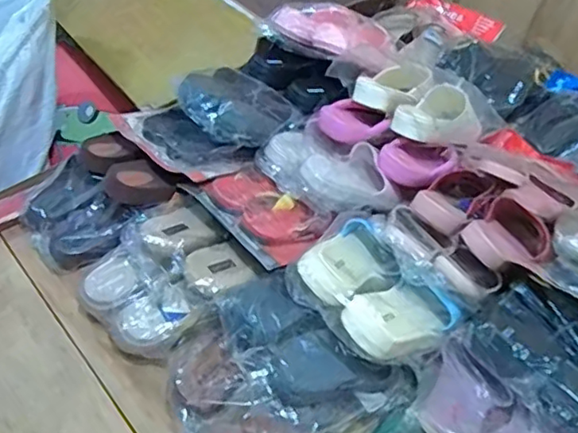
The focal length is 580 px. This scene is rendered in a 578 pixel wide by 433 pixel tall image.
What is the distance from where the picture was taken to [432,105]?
40.42 inches

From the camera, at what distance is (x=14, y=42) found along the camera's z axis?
1.002 m

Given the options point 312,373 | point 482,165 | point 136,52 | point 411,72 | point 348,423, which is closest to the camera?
point 312,373

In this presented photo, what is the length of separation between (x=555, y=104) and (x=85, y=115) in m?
0.980

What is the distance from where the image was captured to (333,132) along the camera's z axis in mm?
1001

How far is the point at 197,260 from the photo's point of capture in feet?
2.569

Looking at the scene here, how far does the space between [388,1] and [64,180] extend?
0.917 m

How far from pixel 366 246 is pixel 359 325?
141mm

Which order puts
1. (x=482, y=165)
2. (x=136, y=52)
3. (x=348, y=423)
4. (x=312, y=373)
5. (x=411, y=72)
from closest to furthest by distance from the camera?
(x=312, y=373), (x=348, y=423), (x=482, y=165), (x=411, y=72), (x=136, y=52)

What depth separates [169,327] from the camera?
753mm

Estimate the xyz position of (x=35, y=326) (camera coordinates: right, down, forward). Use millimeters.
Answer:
(-344, 148, 755)

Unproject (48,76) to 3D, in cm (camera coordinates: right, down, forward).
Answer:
(-50.8, -29.6, 115.0)

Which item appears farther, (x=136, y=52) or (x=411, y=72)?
(x=136, y=52)

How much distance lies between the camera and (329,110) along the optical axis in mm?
1012

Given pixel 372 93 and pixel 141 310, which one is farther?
pixel 372 93

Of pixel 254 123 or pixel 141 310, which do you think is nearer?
pixel 141 310

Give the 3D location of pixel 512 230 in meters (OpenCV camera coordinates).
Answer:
(0.388, 0.020, 1.102)

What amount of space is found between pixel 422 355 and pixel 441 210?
8.34 inches

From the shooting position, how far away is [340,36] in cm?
105.5

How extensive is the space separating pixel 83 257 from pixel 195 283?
0.206 m

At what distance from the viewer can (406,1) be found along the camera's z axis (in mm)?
1476

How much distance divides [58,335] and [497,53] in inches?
37.54

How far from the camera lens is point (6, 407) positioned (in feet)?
2.276
